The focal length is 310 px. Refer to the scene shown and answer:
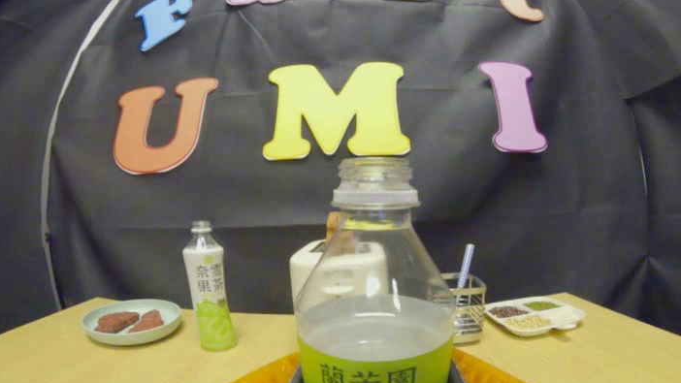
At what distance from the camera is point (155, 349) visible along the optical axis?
0.363 meters

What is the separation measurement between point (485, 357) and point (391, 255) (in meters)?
0.363

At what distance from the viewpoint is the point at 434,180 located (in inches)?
26.38

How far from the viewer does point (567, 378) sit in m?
0.223

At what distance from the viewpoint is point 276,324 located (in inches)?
20.65

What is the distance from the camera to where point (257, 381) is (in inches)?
3.94

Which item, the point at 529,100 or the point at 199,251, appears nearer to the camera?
the point at 199,251

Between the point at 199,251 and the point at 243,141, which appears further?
the point at 243,141

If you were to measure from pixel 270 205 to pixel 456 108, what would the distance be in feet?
1.659

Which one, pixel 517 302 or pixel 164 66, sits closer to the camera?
pixel 517 302

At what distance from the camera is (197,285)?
399 mm

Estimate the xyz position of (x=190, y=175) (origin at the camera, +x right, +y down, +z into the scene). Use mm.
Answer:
(-359, -55, 688)

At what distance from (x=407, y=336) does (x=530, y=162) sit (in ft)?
2.444

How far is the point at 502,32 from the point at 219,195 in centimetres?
93.8

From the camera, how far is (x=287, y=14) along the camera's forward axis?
0.763 m

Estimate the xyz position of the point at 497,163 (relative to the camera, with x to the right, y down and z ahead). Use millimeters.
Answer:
(364, -86, 670)

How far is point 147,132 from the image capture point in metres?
0.705
